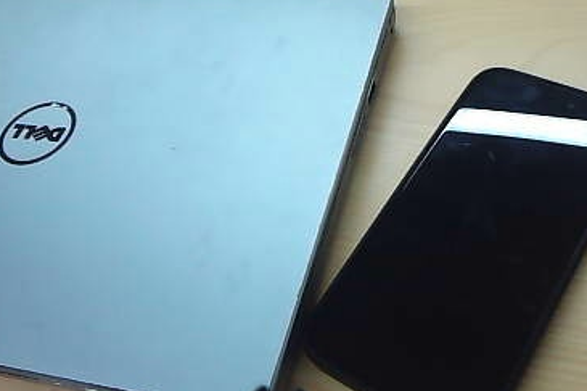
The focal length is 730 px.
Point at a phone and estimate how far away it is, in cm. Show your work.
Pixel: (430, 322)
Endpoints: (389, 199), (563, 289)
Apparent span = sqrt((563 - 389)^2 + (289 - 199)^2) = 196 px
Real span ≈ 7.9 cm
Depth = focal length * real span / apparent span = 730 * 7.9 / 196 = 29.4 cm
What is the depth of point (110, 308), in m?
0.29
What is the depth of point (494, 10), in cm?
39.3
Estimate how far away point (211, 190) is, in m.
0.32
